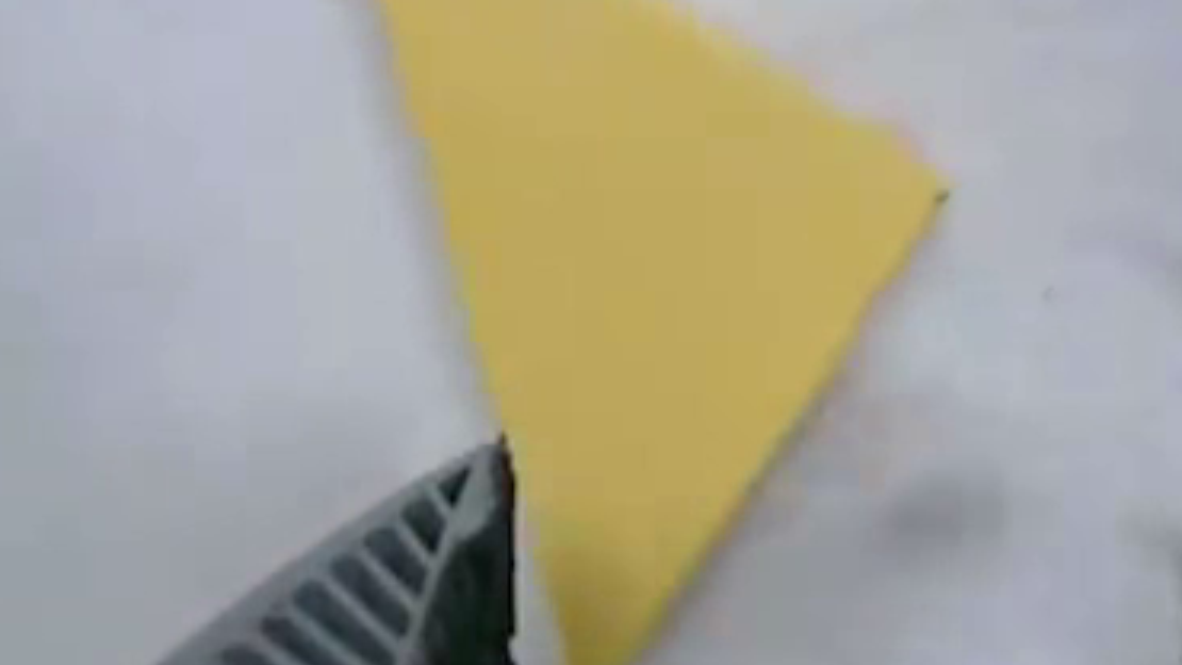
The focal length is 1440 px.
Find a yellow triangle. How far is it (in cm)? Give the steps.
Location: (678, 231)
Endpoints: (455, 261), (888, 137)
Size in the image = √((888 - 455)² + (261 - 137)²) = 450 px
Physical size ≈ 4.9 cm
Depth = focal length · physical size / size in the image = 1440 · 4.9 / 450 = 15.7 cm
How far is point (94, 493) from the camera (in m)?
0.174
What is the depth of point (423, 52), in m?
0.156
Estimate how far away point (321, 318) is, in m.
0.164
